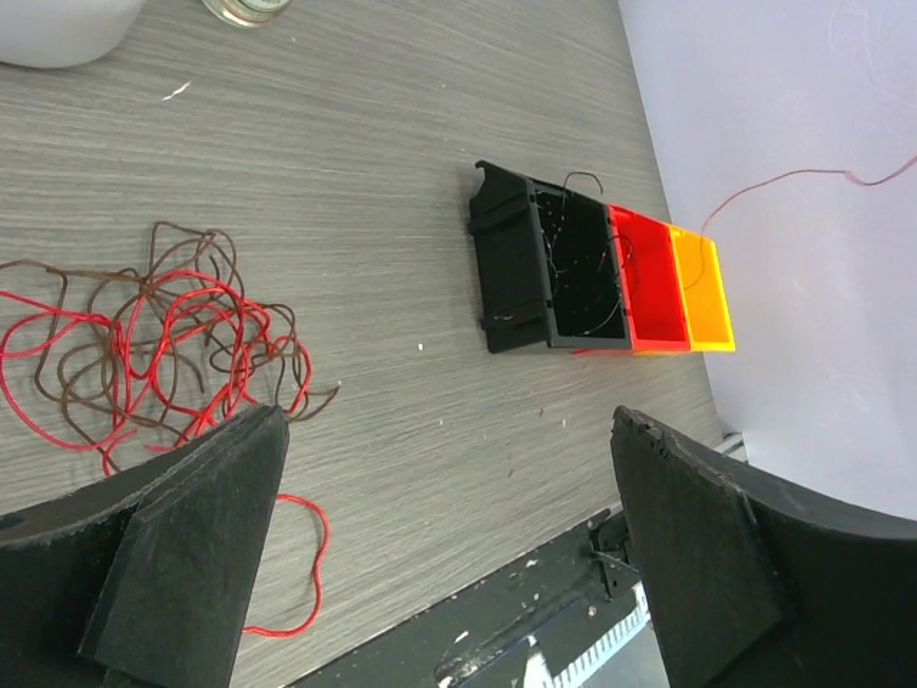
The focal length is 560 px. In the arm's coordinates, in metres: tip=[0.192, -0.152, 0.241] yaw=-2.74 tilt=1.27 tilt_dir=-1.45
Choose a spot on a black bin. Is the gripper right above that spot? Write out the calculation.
Black bin: pixel (539, 237)
Where the gripper would land: (179, 467)
Gap right in the image: about 0.224 m
Gap up in the image: about 0.185 m
Image right, in the arm's axes = (cos(yaw), sin(yaw)) = (cos(-2.74), sin(-2.74)) = (-0.920, -0.391)
Image up, in the arm's axes = (-sin(yaw), cos(yaw)) = (0.391, -0.920)
Move = gap right * image right + gap up * image up = 0.224 * (-0.920, -0.391) + 0.185 * (0.391, -0.920) = (-0.134, -0.258) m
Goal = tip + move = (0.192, -0.152) + (-0.134, -0.258) = (0.058, -0.410) m
Length of the move = sqrt((-0.134)^2 + (-0.258)^2) = 0.291 m
Lined up (within 0.02 m)? 0.291 >= 0.02, so no
